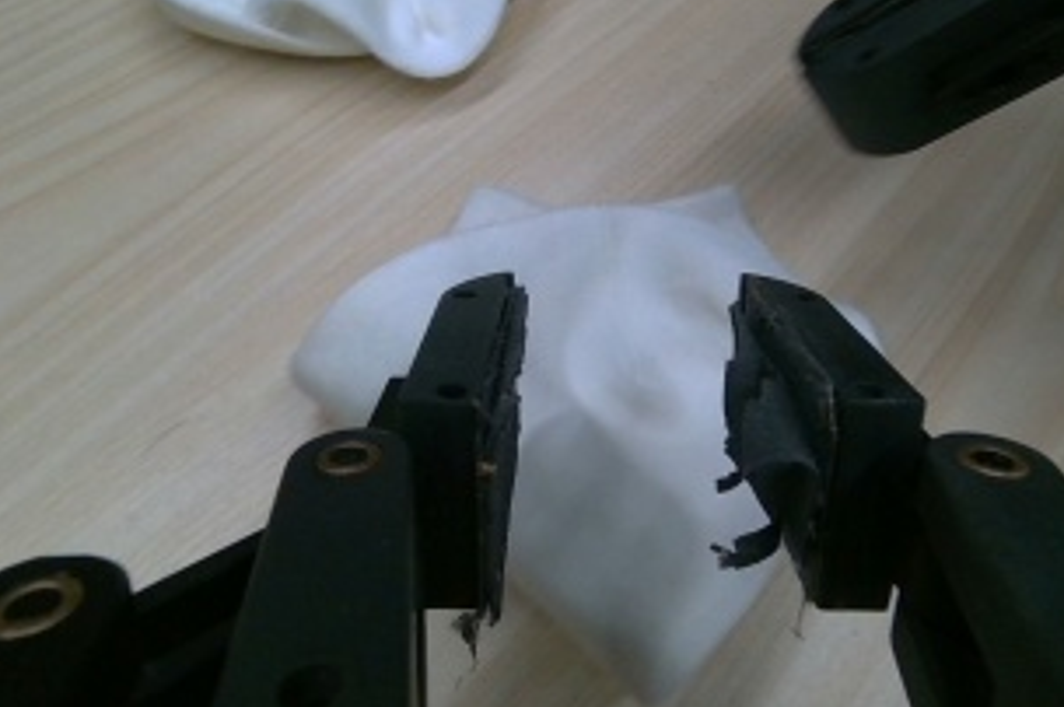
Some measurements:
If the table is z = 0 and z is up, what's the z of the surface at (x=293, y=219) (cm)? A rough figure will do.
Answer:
0cm
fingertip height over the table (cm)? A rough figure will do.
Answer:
4cm
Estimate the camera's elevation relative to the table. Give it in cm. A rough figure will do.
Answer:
14cm
